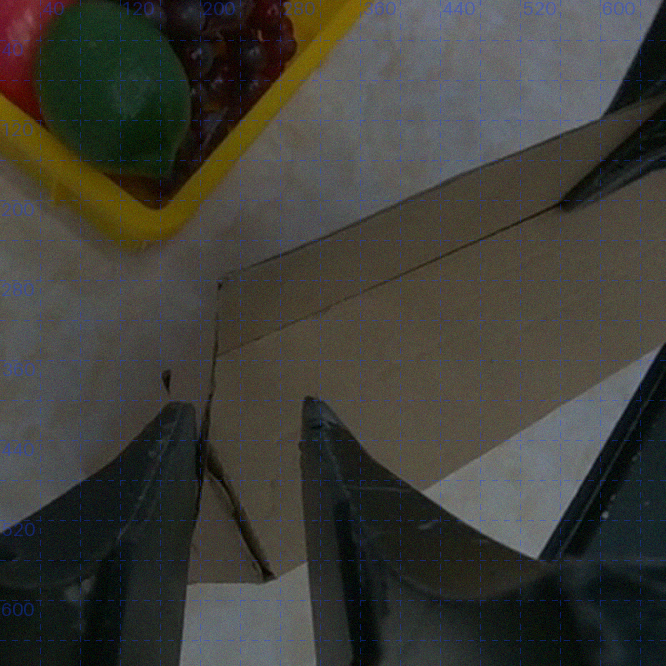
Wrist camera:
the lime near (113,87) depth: 31.0 centimetres
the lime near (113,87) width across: 7.2 centimetres
